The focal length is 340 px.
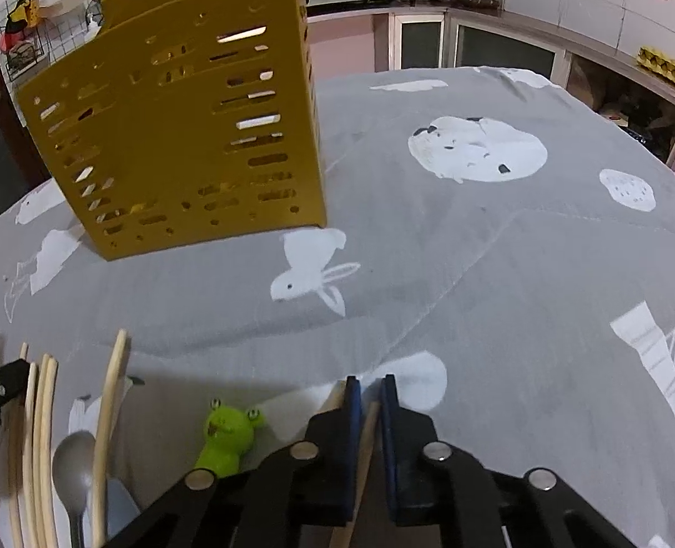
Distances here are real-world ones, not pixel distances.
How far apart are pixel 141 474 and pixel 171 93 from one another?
0.158 meters

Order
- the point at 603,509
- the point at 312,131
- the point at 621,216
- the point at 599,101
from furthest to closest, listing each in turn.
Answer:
the point at 599,101 > the point at 621,216 > the point at 312,131 > the point at 603,509

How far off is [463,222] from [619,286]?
0.095 meters

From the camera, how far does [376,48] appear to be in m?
1.131

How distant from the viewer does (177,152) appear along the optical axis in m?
0.144

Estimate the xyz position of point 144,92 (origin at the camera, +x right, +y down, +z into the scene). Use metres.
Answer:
(-0.087, -0.081, 0.118)

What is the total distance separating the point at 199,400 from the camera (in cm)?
12.4

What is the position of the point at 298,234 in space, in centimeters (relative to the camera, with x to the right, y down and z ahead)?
(-2.0, -2.1, 18.0)

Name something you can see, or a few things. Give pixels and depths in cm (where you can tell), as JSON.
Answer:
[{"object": "frog pen", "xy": [226, 439], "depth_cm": 10.3}, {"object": "metal spoon", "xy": [72, 475]}]

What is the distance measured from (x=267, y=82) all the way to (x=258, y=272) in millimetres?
89

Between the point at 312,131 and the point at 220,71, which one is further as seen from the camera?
the point at 312,131

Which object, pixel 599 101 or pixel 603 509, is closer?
pixel 603 509

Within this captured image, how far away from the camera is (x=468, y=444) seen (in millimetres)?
103

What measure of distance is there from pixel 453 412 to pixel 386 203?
118 millimetres

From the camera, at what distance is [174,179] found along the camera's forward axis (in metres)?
0.155

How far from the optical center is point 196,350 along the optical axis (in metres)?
0.139

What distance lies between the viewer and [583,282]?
0.140 meters

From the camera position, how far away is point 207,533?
1.87 inches
